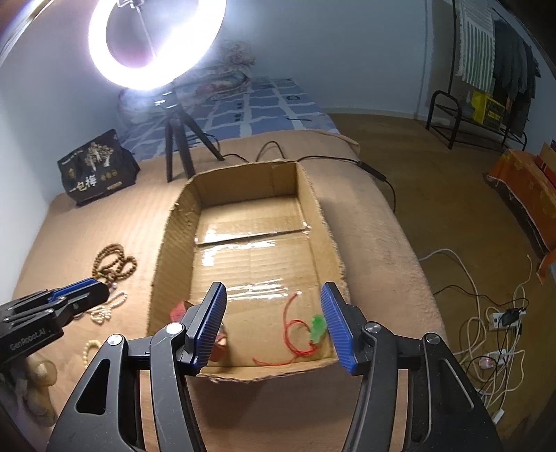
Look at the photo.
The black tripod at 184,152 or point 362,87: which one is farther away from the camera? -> point 362,87
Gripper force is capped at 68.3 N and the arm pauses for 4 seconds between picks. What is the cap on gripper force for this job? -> 68.3 N
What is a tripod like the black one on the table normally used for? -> It is normally used to hold a light or camera steady.
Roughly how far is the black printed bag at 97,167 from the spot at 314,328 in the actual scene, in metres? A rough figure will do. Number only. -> 0.57
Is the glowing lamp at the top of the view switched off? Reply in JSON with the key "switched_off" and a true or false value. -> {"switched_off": false}
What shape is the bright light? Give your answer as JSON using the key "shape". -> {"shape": "ring"}
